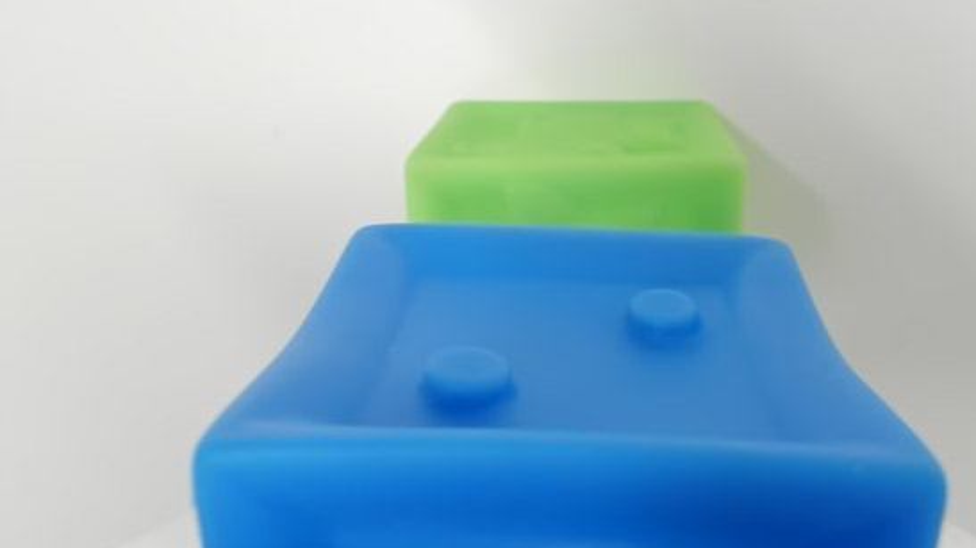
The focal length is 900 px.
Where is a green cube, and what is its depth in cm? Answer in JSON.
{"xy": [600, 165], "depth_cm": 14.0}
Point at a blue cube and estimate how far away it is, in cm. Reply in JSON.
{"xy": [434, 495], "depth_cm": 6.8}
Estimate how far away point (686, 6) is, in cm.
18.0
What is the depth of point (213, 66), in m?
0.184
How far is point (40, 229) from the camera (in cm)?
19.3
